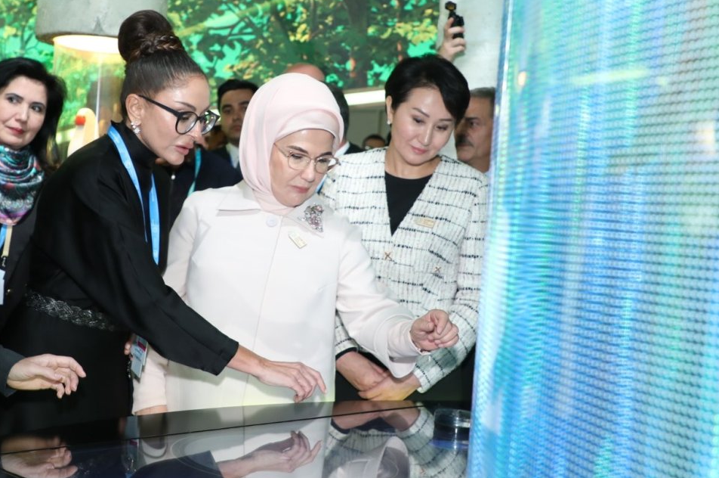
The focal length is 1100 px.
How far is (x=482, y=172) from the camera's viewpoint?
445cm

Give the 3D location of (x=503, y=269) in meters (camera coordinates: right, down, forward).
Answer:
(0.12, 0.02, 0.90)

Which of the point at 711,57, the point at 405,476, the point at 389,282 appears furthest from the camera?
the point at 389,282

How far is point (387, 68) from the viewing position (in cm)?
1342

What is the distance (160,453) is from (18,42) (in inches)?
489

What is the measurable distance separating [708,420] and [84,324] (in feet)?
7.67

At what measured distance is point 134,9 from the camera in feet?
14.2

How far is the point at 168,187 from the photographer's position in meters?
3.29

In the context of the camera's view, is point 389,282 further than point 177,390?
Yes

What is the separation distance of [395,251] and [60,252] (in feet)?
3.51

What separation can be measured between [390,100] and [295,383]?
5.05 ft

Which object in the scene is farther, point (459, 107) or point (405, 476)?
point (459, 107)

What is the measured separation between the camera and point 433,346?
2.60 meters

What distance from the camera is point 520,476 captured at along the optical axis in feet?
2.79

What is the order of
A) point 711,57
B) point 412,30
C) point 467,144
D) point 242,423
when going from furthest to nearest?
point 412,30 → point 467,144 → point 242,423 → point 711,57

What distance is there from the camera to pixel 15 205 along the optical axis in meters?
3.46

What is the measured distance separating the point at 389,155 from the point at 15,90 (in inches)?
49.3

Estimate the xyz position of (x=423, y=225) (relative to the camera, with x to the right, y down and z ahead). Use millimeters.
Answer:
(192, -43, 3351)

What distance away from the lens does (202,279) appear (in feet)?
8.67

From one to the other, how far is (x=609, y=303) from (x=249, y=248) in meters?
1.94

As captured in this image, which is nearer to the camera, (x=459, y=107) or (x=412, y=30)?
(x=459, y=107)

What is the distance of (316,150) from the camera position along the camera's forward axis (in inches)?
103

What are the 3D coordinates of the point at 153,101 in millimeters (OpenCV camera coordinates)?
(-531, -354, 2800)
